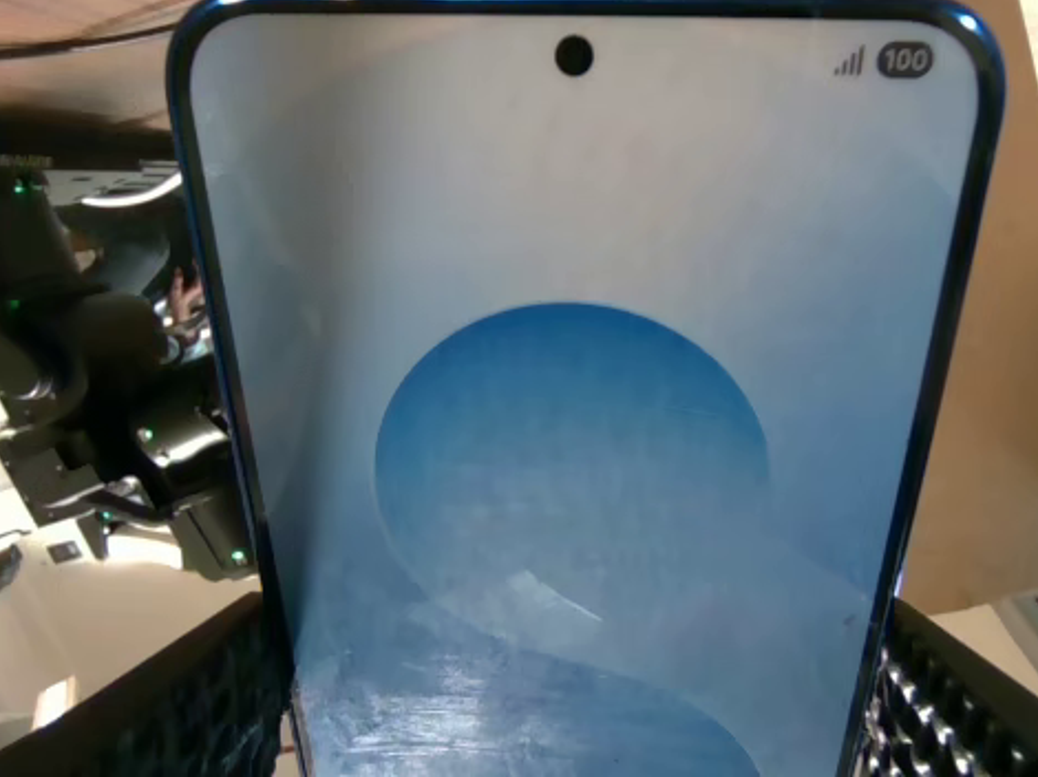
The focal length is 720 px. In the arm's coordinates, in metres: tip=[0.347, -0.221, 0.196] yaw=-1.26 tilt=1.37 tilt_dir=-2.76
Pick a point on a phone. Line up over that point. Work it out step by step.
Phone: at (588, 213)
Going straight down, the gripper lands at: (573, 633)
Error right in the image ≈ 0.020 m
Error up in the image ≈ 0.011 m
Image right, in the arm's axes = (cos(yaw), sin(yaw)) = (cos(-1.26), sin(-1.26)) = (0.306, -0.952)
Image up, in the arm's axes = (-sin(yaw), cos(yaw)) = (0.952, 0.306)
Move = error right * image right + error up * image up = 0.020 * (0.306, -0.952) + 0.011 * (0.952, 0.306) = (0.017, -0.016) m
Target = tip + move = (0.347, -0.221) + (0.017, -0.016) = (0.364, -0.237) m
Distance to move = sqrt(0.017^2 + (-0.016)^2) = 0.023 m
Lined up before moving (within 0.02 m)? 0.023 >= 0.02, so no
